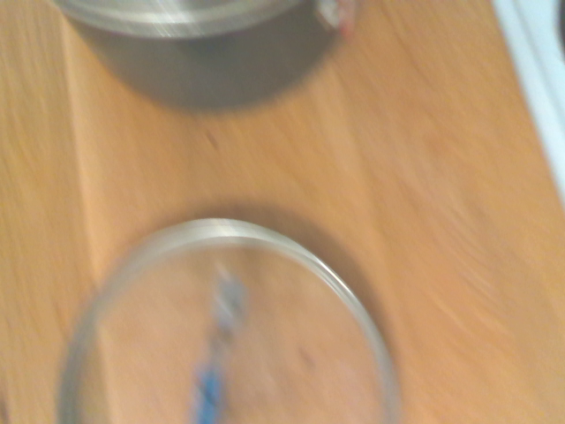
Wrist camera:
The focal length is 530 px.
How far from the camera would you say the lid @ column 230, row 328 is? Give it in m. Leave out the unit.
0.296
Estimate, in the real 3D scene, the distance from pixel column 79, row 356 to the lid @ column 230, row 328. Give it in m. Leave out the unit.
0.083
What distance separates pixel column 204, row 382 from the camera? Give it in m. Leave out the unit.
0.291
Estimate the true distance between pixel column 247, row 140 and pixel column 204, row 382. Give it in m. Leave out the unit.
0.136
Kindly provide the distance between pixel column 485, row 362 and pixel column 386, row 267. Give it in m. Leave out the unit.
0.069
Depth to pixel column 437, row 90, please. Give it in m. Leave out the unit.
0.310
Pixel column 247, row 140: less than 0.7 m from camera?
Yep.
